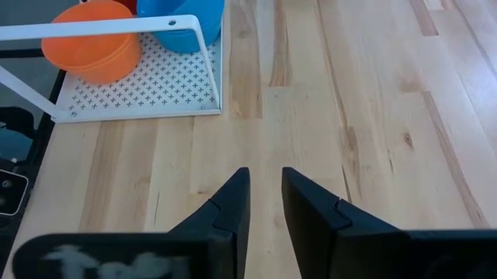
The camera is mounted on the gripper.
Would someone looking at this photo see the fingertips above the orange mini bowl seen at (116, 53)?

No

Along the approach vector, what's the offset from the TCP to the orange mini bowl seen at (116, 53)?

Approximately 9.1 inches

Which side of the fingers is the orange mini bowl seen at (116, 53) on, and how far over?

Left: 6.7 inches

